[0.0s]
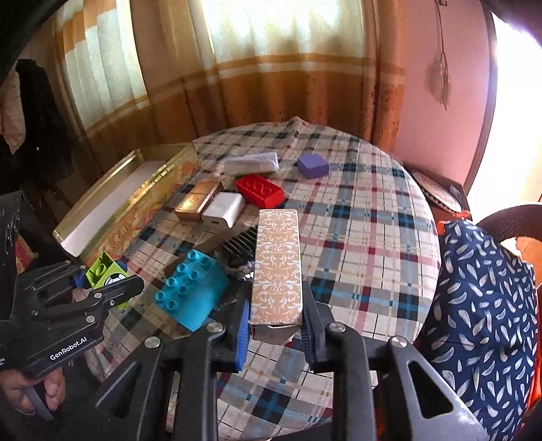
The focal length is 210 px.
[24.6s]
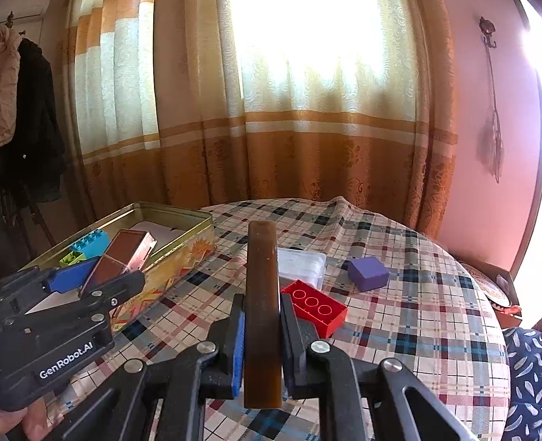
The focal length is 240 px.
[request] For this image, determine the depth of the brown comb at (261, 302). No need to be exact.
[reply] 11 cm
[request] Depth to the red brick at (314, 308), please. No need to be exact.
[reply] 21 cm
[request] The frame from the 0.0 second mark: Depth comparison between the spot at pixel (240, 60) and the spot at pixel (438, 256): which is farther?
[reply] the spot at pixel (240, 60)
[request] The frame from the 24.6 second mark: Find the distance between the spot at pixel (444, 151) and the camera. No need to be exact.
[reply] 47 cm
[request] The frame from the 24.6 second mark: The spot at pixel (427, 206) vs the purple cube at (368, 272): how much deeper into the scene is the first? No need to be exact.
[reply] 30 cm
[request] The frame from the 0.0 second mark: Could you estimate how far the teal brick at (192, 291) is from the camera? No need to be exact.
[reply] 16 cm
